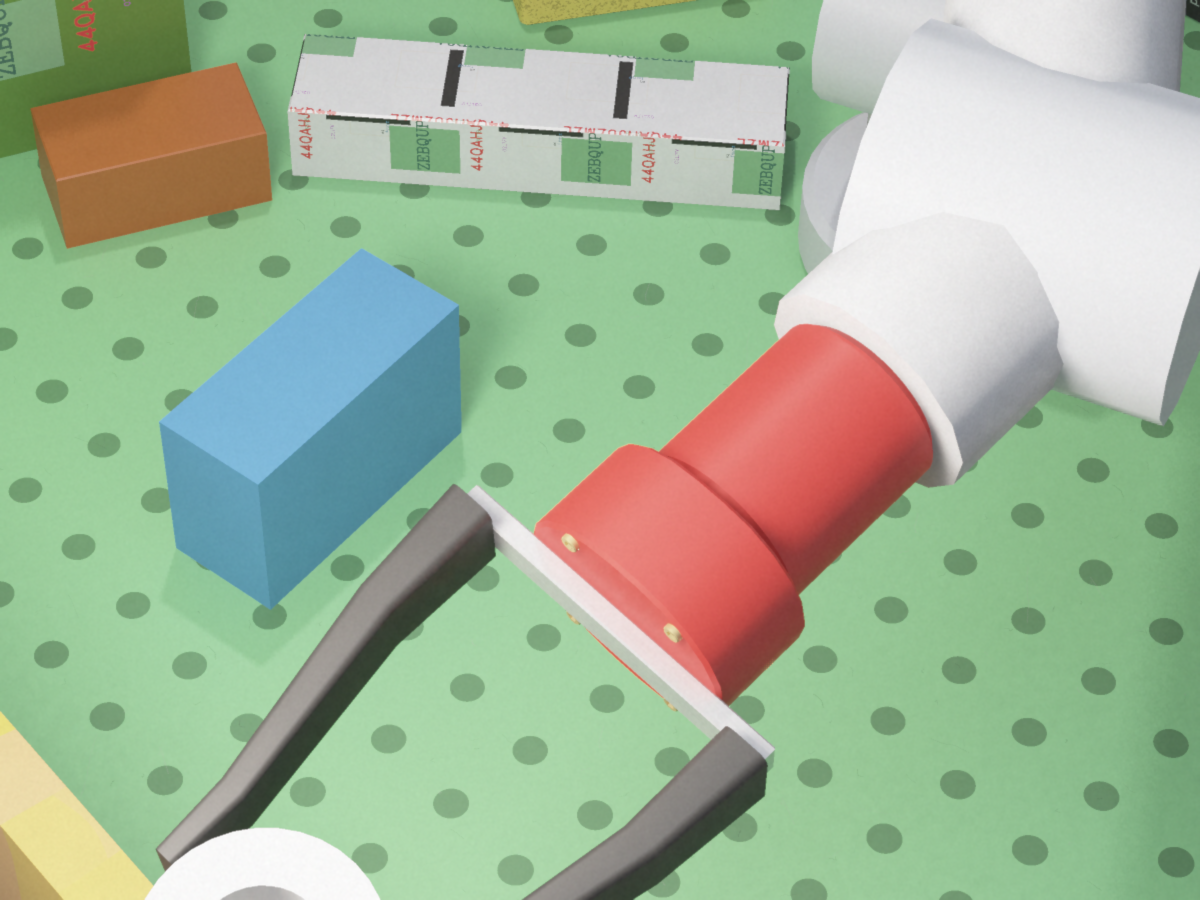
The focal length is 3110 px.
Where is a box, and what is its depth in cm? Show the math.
Pixel: (539, 121)
Edge pixels: (289, 103), (784, 138)
Size in the image = sqrt((784 - 289)^2 + (138 - 103)^2) = 496 px
True size: about 19.7 cm
Distance from the camera = focal length * true size / size in the image = 3110 * 19.7 / 496 = 123.5 cm
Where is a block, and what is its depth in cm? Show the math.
Pixel: (152, 154)
Edge pixels: (43, 179), (263, 128)
Size in the image = sqrt((263 - 43)^2 + (179 - 128)^2) = 226 px
True size: about 8.9 cm
Distance from the camera = focal length * true size / size in the image = 3110 * 8.9 / 226 = 122.5 cm
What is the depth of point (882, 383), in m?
0.764
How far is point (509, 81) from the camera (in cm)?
125.0
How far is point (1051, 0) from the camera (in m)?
0.800
